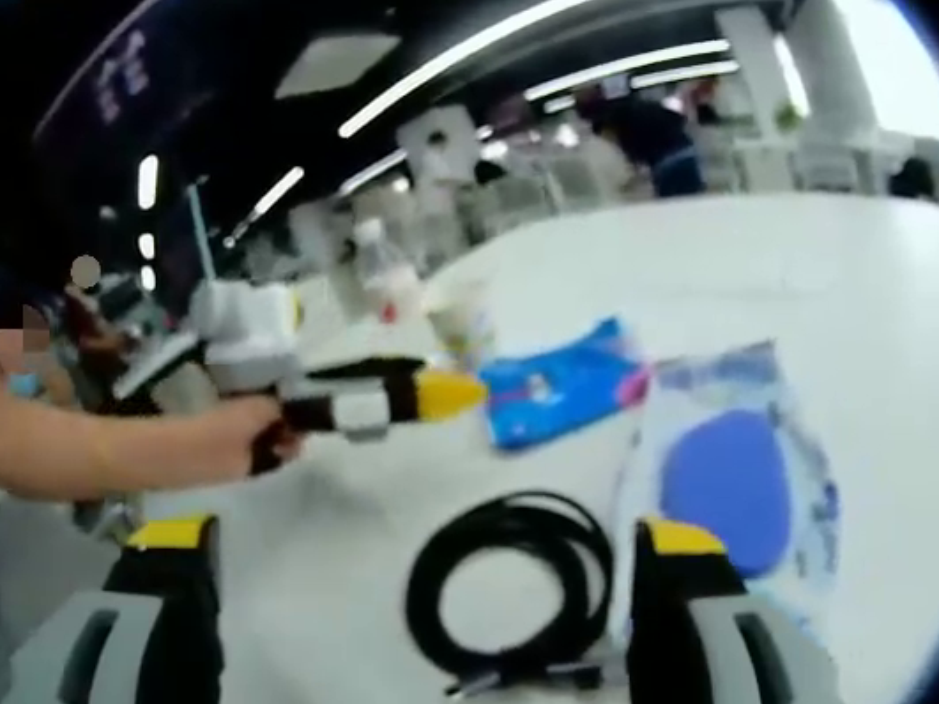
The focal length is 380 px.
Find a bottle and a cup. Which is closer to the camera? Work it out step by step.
Bottle: at (389, 278), depth ≈ 39.8 cm
Cup: at (457, 310), depth ≈ 33.2 cm
Compare the depths: 33.2 < 39.8
Answer: cup
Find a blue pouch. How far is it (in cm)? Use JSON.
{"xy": [550, 393], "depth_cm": 27.1}
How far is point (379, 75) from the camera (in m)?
2.966
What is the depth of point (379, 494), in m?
0.266
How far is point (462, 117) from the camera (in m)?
3.842
